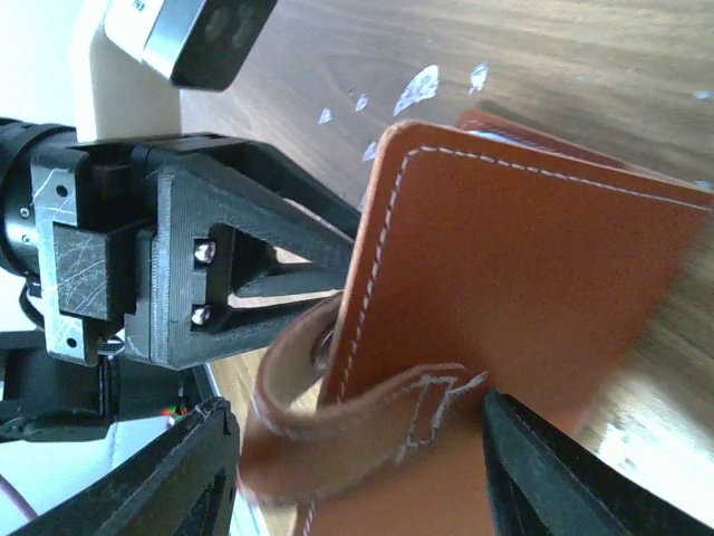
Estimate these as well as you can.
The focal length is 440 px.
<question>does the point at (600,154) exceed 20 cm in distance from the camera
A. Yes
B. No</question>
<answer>B. No</answer>
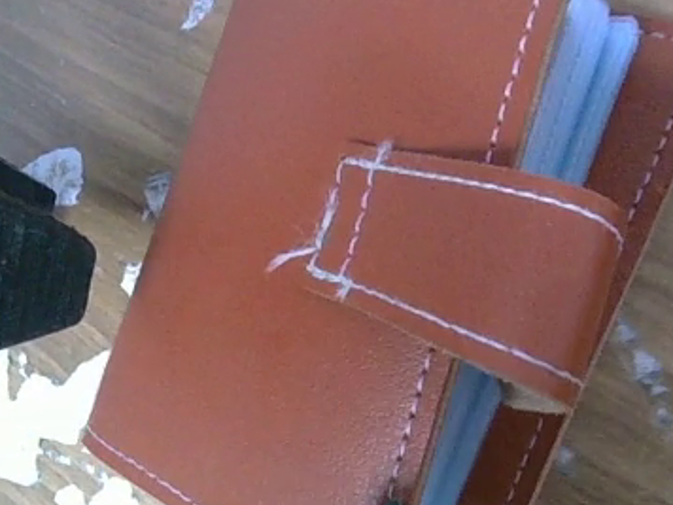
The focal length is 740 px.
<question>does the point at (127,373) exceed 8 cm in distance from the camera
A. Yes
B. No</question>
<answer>A. Yes</answer>
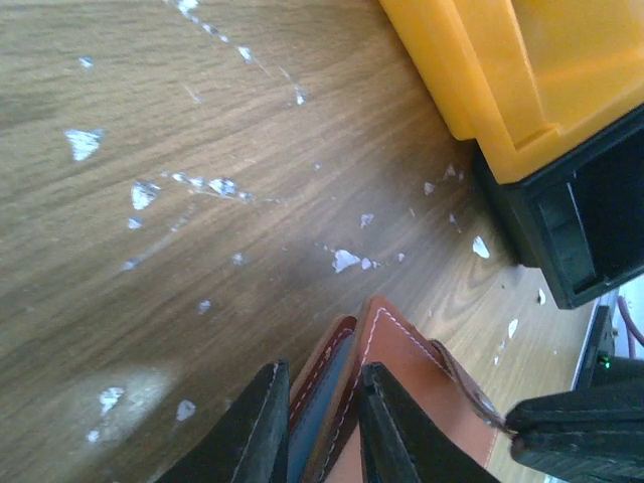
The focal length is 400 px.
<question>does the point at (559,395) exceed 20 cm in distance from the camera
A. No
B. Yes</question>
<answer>A. No</answer>
